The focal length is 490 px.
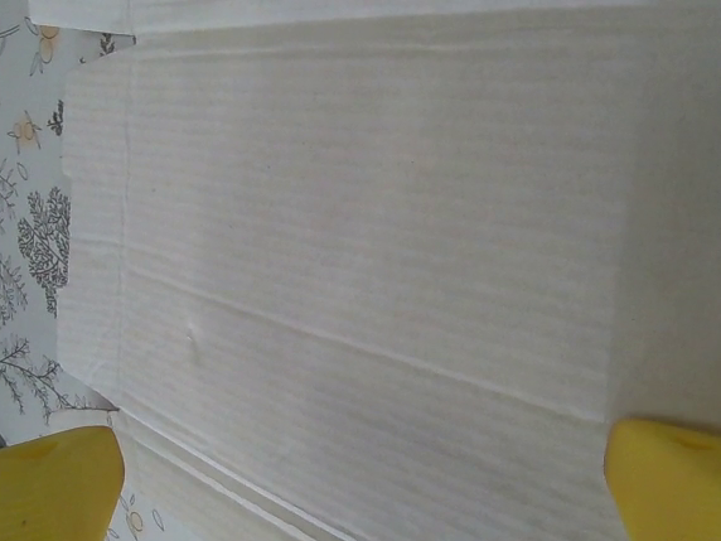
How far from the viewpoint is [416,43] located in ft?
0.36

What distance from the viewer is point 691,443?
8.0 cm

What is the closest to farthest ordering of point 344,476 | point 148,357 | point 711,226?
point 711,226 → point 344,476 → point 148,357

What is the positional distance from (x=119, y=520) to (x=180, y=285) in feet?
0.36

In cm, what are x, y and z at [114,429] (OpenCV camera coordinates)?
(-9.6, 6.2, 19.0)

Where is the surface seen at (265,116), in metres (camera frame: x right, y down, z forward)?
(-0.026, -0.042, 0.134)

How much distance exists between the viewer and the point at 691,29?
0.09 meters

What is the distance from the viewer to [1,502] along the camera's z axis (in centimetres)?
6.6

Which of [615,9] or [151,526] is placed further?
[151,526]

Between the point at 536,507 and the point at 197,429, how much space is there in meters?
0.11

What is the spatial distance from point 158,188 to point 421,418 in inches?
4.25

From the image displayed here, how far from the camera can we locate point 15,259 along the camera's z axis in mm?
215

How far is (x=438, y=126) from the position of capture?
110 millimetres

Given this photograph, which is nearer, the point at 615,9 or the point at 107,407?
the point at 615,9

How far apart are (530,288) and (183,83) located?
118 mm

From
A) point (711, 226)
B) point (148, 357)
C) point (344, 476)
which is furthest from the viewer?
point (148, 357)

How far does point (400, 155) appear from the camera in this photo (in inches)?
4.55

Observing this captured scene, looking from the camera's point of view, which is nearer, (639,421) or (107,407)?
(639,421)

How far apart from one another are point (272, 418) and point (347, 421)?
2.6cm

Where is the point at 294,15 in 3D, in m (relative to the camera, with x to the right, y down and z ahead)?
(-0.017, -0.066, 0.126)

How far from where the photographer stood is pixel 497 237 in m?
0.11

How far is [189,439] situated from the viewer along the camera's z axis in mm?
167
